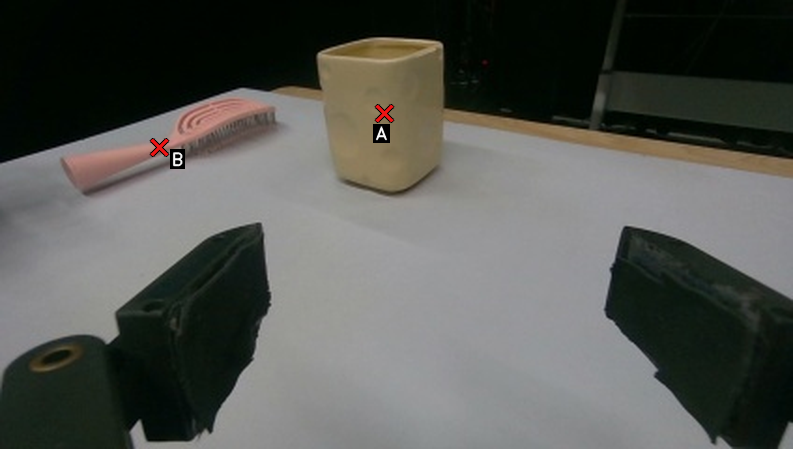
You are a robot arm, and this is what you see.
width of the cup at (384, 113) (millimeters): 101
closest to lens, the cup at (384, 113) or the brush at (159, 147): cup
